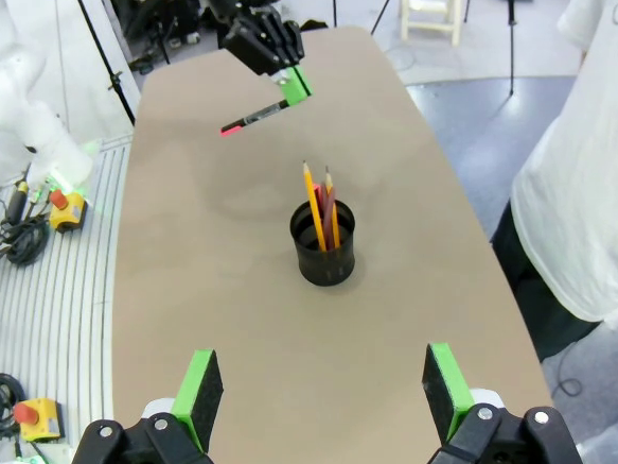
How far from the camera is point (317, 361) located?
1.589ft

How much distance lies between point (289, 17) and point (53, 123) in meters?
2.637

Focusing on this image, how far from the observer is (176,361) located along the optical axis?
50.0 centimetres

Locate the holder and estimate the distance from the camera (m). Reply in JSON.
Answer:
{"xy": [320, 256], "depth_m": 0.475}

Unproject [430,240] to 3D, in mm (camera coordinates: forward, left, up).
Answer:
(565, -185, -12)

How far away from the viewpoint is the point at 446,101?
2.191m

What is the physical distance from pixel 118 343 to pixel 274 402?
26.0 centimetres

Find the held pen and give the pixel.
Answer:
[255, 118]

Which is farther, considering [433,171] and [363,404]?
[433,171]

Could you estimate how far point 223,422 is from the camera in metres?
0.449

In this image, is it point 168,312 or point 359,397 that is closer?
point 359,397

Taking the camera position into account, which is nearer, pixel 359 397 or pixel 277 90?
pixel 359 397

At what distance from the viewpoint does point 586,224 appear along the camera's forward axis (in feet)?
1.634

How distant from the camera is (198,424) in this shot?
10.7cm

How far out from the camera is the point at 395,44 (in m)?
2.589

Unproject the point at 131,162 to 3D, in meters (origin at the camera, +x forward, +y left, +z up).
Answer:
(0.732, 0.366, 0.145)

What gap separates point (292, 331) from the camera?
510 millimetres

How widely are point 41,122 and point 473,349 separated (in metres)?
0.993

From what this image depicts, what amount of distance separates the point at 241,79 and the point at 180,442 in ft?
2.861
